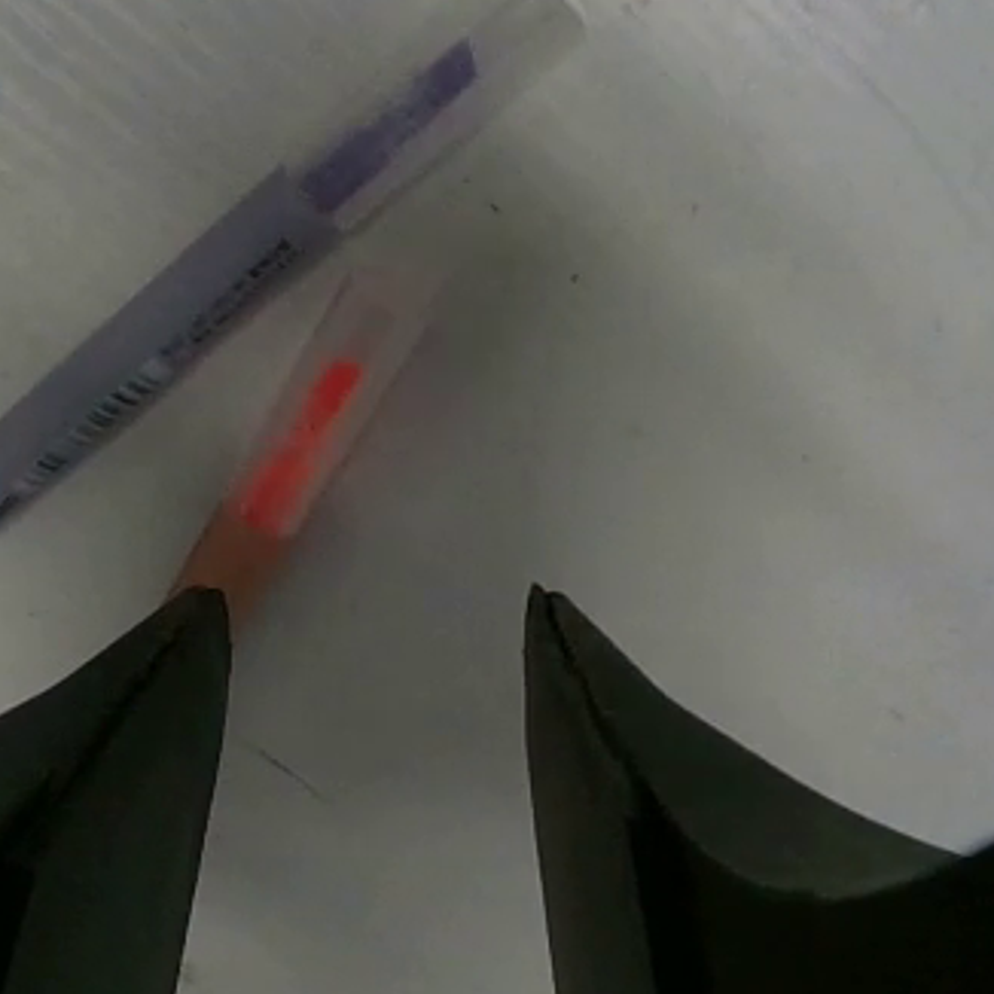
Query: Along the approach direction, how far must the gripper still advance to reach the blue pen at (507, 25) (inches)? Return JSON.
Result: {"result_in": 2.1}
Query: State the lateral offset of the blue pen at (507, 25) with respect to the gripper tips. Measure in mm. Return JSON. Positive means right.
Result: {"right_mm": 16}
